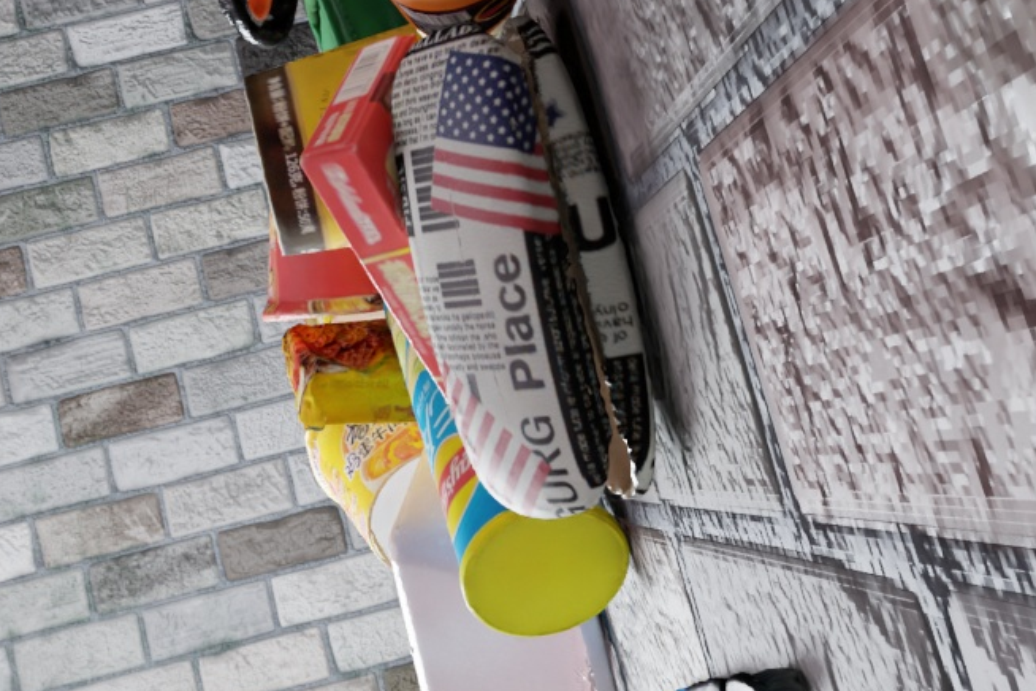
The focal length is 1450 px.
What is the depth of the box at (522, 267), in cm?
47.2
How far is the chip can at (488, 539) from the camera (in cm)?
68.5
